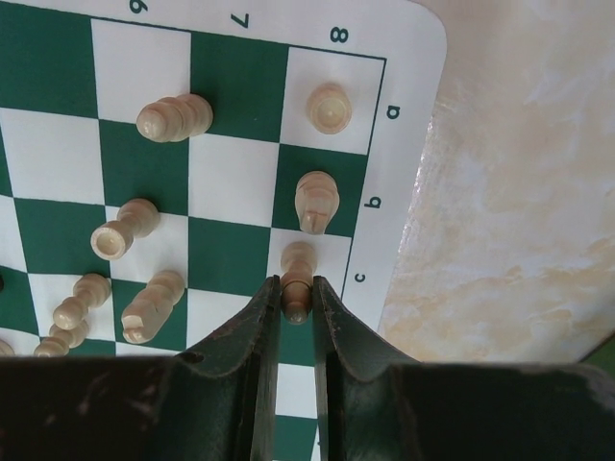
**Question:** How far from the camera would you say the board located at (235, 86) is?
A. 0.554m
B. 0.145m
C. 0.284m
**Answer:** B.

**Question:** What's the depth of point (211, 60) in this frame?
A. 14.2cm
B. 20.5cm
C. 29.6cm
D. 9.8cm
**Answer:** A.

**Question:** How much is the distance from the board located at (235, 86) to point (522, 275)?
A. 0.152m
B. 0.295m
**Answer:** A.

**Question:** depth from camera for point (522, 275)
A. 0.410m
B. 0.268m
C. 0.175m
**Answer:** C.

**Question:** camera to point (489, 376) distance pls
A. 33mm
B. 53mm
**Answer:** A.

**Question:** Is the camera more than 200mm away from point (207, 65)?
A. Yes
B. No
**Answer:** B.

